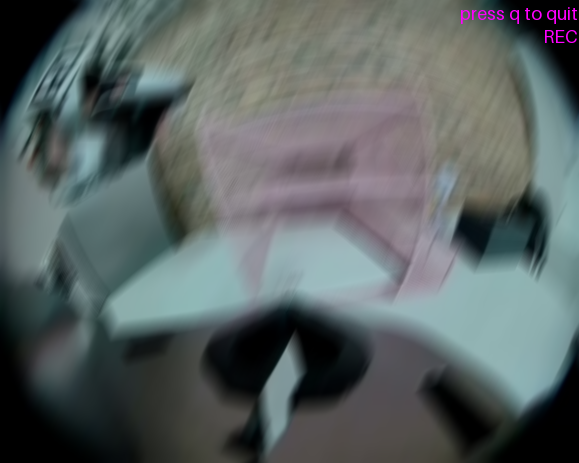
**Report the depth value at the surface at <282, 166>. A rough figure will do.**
About 0.44 m

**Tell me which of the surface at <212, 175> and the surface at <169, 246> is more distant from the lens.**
The surface at <169, 246>

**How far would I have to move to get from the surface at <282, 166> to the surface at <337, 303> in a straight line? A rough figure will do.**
About 0.43 m

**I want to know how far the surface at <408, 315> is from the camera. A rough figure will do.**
About 0.14 m

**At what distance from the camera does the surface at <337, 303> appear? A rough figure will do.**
About 0.19 m

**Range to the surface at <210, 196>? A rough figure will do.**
About 0.56 m

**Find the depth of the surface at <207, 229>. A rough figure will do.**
About 0.64 m

